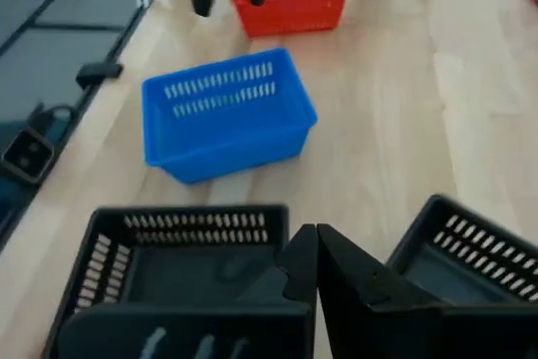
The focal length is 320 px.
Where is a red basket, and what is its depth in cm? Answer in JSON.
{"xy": [283, 16], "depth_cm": 41.3}
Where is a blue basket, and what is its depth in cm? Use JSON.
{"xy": [229, 115], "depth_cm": 36.3}
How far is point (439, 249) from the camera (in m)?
0.266
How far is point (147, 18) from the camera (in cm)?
48.6
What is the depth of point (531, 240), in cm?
27.0
